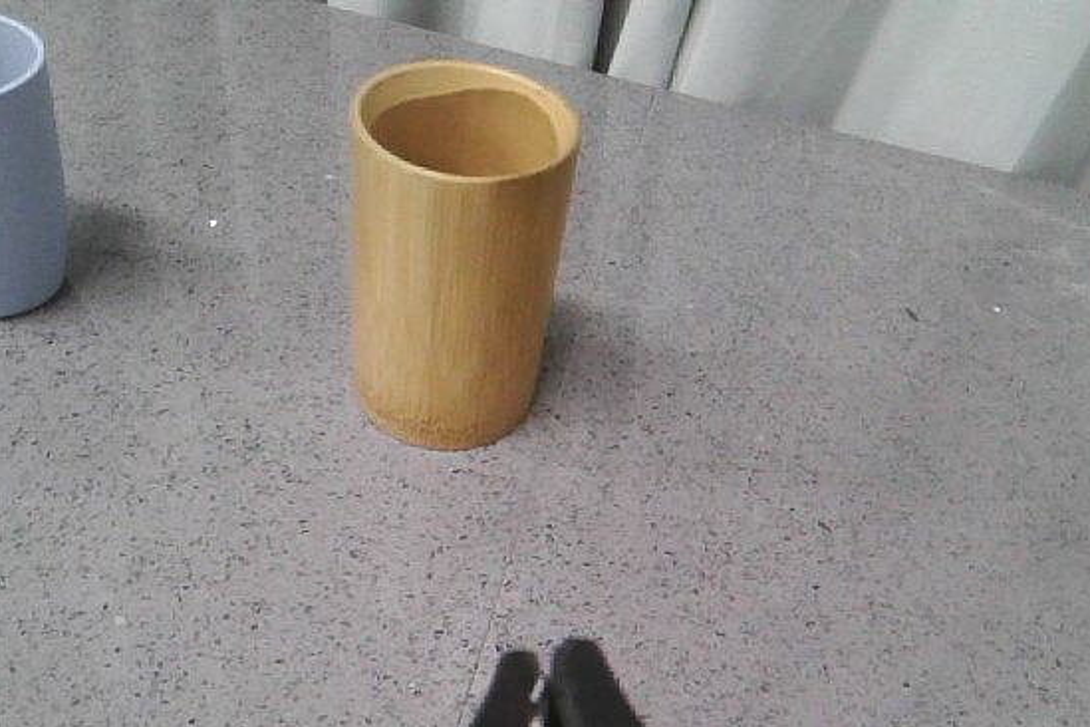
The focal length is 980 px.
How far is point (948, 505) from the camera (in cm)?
42.5
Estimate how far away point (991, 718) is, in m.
0.35
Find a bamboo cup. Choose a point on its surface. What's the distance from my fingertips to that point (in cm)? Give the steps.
Where the fingertips would meet: at (568, 722), depth ≈ 11.7 cm
Bamboo cup: at (467, 147), depth ≈ 38.5 cm
Forward = object depth − fingertip depth = 38.5 − 11.7 = 26.8 cm
Right of the fingertips ≈ -3.3 cm
Down from the fingertips ≈ -15.2 cm
Total distance = √(forward² + right² + down²) = √(26.8² + (-3.3)² + (-15.2)²) = 31.0 cm
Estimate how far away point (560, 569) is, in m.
0.37
